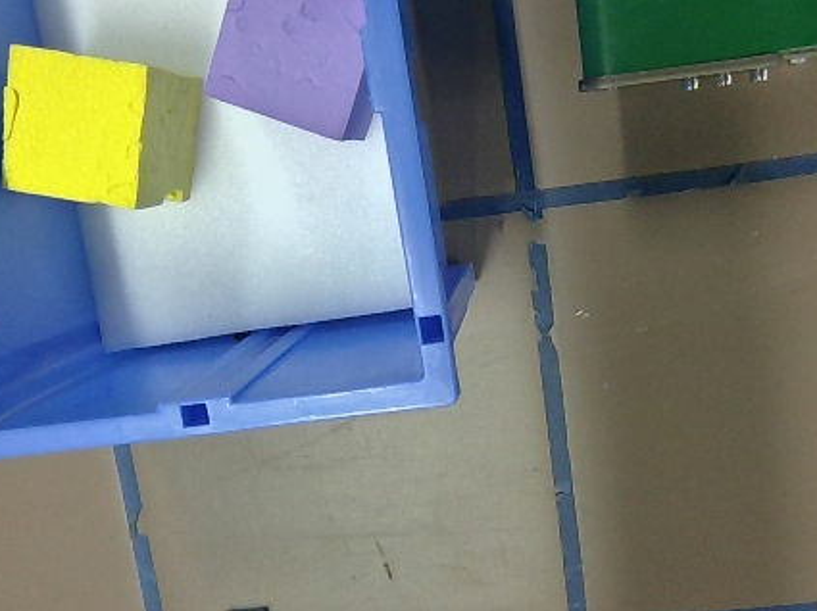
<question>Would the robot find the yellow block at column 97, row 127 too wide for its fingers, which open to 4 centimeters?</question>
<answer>Yes.</answer>
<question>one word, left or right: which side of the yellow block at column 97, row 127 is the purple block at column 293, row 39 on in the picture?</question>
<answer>Right.</answer>
